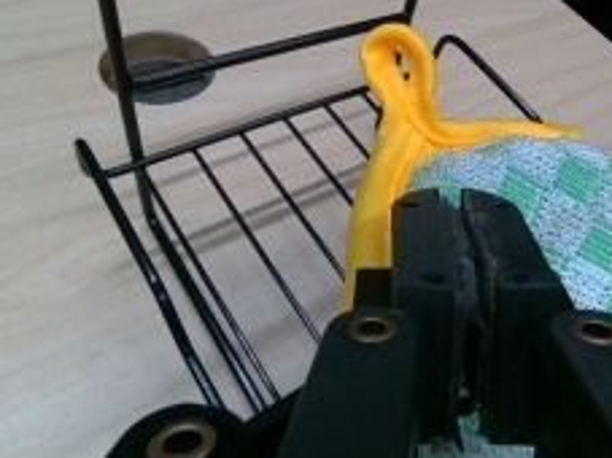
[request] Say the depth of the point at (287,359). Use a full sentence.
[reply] The depth of the point at (287,359) is 202 mm.
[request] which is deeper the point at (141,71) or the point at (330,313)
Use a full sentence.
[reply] Of the point at (141,71) and the point at (330,313), the one farther from the camera is the point at (141,71).
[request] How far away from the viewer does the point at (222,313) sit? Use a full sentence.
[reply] The estimated depth of the point at (222,313) from the camera is 211 mm.
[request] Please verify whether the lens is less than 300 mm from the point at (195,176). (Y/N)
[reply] Y
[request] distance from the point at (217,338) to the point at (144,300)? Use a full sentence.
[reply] The point at (144,300) lies at a distance from the point at (217,338) of about 31 mm.
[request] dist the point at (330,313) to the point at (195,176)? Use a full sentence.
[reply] A string stretched from the point at (330,313) to the point at (195,176) would measure 80 mm.
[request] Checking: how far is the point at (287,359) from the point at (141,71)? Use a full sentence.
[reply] Going straight from the point at (287,359) to the point at (141,71) covers 155 mm.
